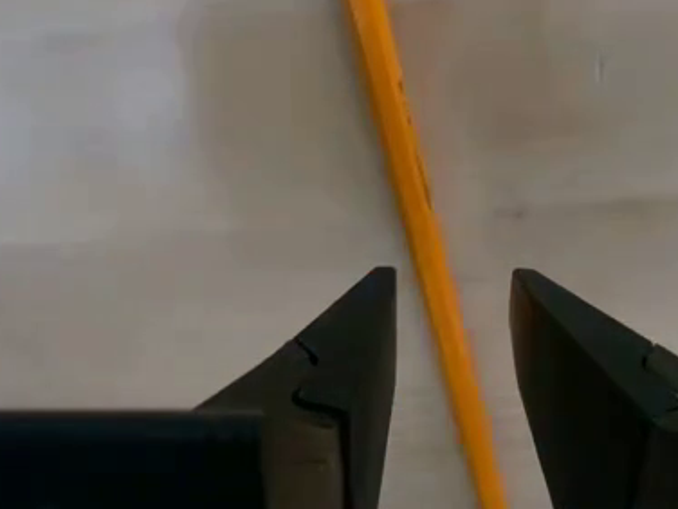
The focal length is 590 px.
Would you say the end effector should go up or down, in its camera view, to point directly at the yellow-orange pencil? down
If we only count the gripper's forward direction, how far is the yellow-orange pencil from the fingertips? 2.1 centimetres
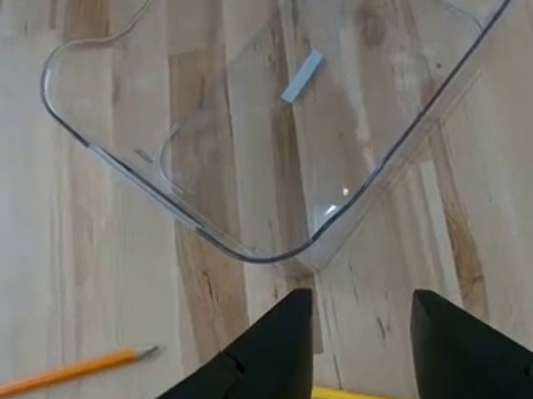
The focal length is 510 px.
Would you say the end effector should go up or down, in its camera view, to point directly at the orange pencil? down
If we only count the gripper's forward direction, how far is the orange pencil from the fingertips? 17.2 centimetres
